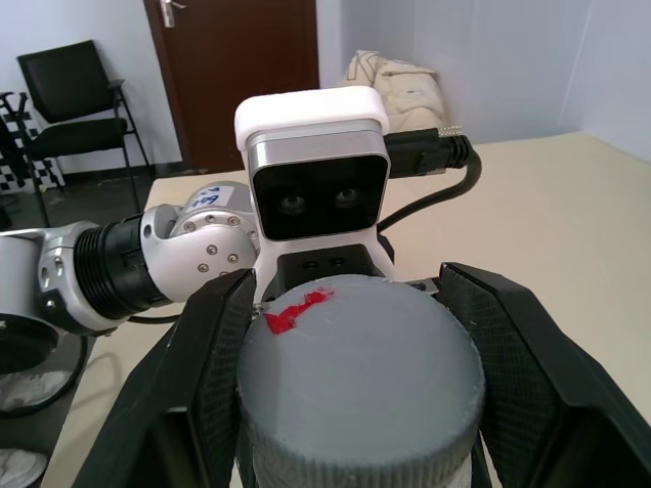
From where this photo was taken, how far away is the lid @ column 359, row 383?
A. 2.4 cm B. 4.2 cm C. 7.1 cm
C
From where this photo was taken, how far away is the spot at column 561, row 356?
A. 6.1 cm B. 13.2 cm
A
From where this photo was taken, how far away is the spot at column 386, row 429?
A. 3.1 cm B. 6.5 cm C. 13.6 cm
B
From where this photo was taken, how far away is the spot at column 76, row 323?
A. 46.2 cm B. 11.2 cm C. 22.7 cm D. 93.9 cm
C
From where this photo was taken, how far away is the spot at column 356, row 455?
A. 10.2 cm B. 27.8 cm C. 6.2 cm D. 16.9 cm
C
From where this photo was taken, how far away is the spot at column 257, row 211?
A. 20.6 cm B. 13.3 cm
B
